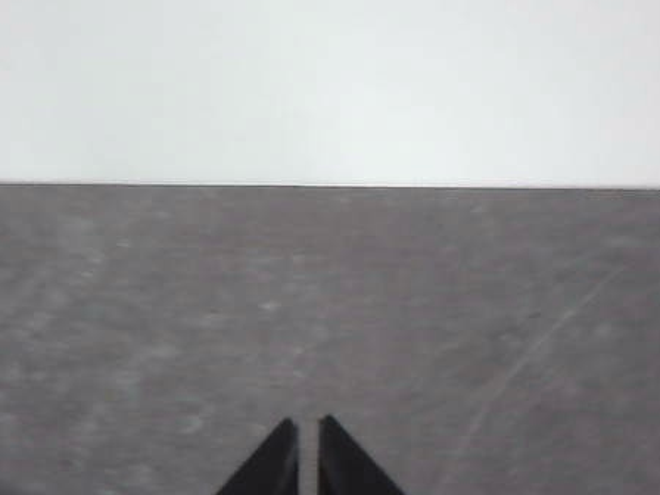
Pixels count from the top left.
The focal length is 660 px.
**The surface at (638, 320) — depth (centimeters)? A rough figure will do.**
about 47 cm

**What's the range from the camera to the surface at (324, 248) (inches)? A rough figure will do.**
about 23 in

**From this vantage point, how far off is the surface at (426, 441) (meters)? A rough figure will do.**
about 0.35 m

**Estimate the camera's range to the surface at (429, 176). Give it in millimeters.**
about 720 mm

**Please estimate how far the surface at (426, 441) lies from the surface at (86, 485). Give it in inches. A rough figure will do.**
about 7 in

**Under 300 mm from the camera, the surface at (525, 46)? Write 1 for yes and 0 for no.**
0

